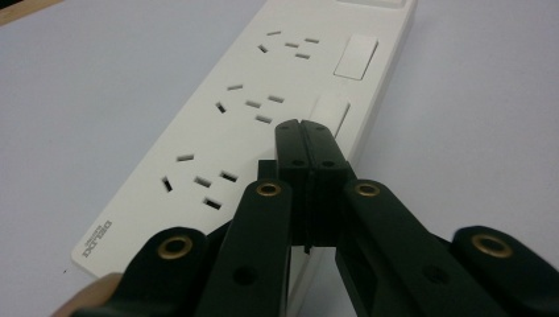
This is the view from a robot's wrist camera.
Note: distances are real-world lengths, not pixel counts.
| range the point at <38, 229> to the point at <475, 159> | 21.9 cm |
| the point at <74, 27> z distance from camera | 25.3 cm |
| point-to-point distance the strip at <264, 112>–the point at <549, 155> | 13.0 cm |
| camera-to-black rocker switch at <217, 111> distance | can't see any black rocker switch |
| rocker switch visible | yes |
